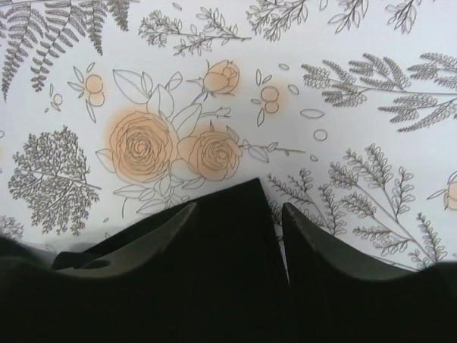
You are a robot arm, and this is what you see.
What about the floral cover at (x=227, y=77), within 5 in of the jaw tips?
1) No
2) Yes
2
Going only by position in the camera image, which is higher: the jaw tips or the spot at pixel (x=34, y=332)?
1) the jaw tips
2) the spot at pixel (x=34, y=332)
1
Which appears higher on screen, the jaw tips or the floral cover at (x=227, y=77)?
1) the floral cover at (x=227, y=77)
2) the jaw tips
1
